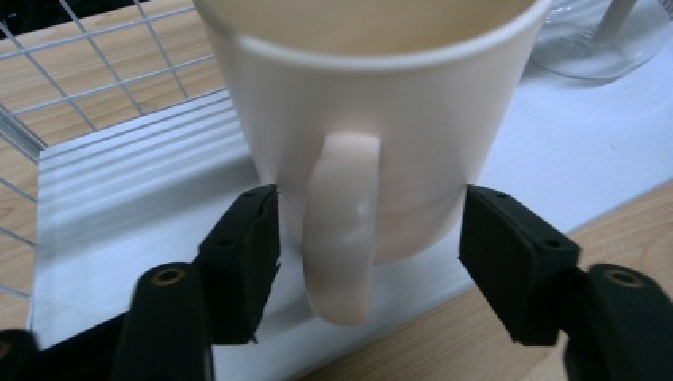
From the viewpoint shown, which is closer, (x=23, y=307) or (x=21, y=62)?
(x=23, y=307)

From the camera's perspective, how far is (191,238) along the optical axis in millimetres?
144

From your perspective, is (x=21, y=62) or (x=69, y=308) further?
(x=21, y=62)

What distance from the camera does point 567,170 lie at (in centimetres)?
15.3

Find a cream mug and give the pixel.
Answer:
[357, 119]

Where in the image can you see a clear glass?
(602, 40)

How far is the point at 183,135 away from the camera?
0.577 ft

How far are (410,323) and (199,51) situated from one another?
222 millimetres

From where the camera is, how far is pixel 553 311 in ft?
0.23

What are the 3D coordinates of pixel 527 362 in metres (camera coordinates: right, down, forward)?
(0.071, 0.064, 0.127)

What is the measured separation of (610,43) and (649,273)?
0.345ft

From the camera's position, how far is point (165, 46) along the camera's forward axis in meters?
0.25

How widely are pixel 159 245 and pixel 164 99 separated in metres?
0.11

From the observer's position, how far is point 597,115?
0.17 metres

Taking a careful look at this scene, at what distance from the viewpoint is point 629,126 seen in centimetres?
16.5

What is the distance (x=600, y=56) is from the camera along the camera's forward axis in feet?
0.54

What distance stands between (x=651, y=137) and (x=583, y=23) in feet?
0.20

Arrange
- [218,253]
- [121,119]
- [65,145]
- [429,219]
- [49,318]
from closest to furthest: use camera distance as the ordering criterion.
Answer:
[218,253] → [429,219] → [49,318] → [65,145] → [121,119]

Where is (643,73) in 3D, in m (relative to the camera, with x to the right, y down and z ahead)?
(0.165, -0.063, 0.184)
